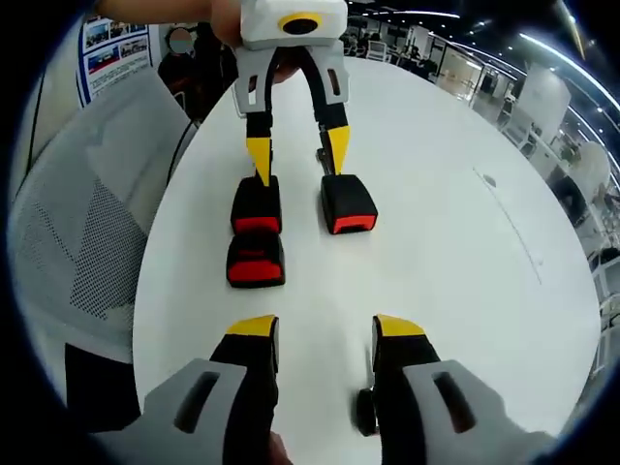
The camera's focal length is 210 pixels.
Depth-wise, of pixel (484,245) and pixel (338,364), the nearer is pixel (338,364).
distance from pixel (181,146) to pixel (418,311) is roughly 45.5 cm
Measured from the camera, pixel (418,311) is 18.3 cm away.
Of pixel (149,155) and pixel (181,146), the one farther from the camera is pixel (181,146).
The depth at pixel (198,232) is 21.2 cm.
In camera coordinates, pixel (433,301) has a depth of 19.0 cm.
The segment joining pixel (338,364) and pixel (198,232) has a length of 20.3 cm.
